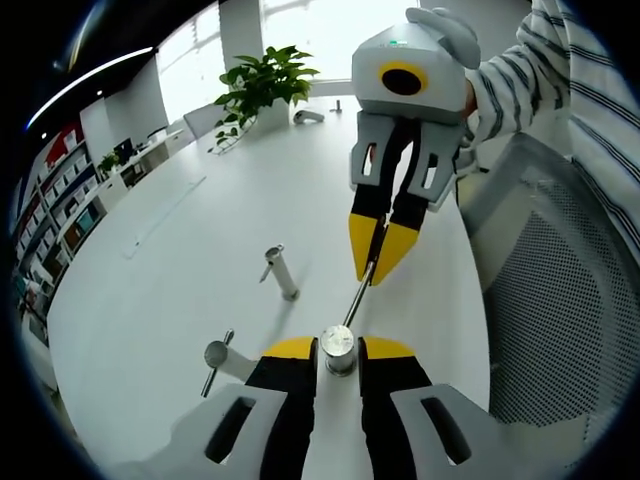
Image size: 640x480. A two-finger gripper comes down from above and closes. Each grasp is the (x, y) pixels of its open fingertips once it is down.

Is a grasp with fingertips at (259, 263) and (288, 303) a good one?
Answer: Yes

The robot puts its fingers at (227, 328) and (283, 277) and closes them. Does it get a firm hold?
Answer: No

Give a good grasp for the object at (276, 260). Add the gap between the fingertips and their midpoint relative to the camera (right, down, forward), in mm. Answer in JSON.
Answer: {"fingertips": [[251, 302], [303, 254]], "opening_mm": 69, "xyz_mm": [-52, 30, 188]}

